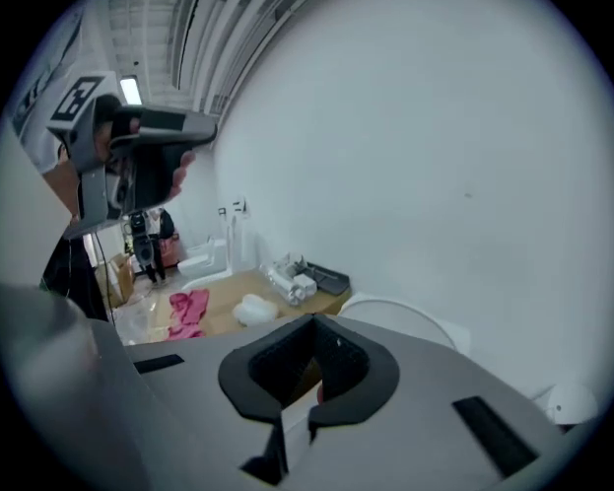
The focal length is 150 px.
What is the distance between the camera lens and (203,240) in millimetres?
2942

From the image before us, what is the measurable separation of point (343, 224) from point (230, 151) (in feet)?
6.58

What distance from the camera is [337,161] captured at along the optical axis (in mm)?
556

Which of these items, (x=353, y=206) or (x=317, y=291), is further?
(x=317, y=291)

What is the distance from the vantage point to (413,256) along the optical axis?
16.42 inches

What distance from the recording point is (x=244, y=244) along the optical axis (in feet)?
5.74

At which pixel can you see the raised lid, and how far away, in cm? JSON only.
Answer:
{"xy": [401, 318], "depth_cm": 29.4}

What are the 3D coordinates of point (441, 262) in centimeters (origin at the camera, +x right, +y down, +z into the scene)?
(39.9, 5.4, 35.1)

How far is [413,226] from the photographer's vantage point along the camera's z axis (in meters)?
0.40

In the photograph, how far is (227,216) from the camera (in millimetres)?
2289

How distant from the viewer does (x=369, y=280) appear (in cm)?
56.9

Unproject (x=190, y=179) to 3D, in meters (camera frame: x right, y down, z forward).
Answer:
(-2.535, -1.405, 2.609)

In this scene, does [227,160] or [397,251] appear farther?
[227,160]

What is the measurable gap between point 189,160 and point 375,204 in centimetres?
51.5

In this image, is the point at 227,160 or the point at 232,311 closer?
the point at 232,311

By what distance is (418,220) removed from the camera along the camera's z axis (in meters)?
0.38

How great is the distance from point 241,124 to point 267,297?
1.74 metres

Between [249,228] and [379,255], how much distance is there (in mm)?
1336
